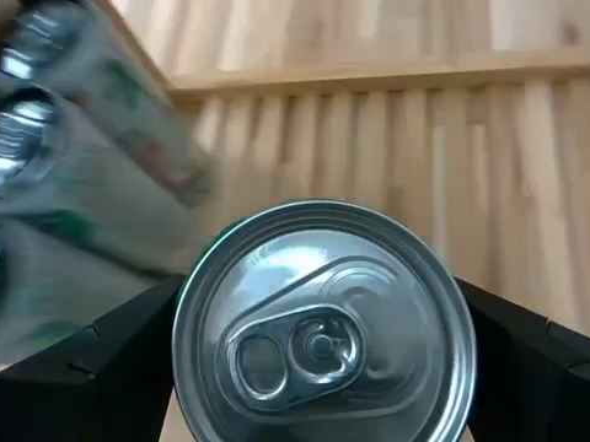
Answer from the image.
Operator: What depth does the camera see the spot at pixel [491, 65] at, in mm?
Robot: 295 mm
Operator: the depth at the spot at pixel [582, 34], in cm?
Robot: 30.2 cm
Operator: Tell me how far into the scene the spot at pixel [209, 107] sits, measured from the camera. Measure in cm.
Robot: 34.1 cm
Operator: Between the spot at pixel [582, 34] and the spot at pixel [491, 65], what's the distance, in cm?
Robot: 7.2 cm
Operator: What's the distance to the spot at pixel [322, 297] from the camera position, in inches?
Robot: 3.0 in
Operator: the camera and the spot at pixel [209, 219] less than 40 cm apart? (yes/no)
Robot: Yes
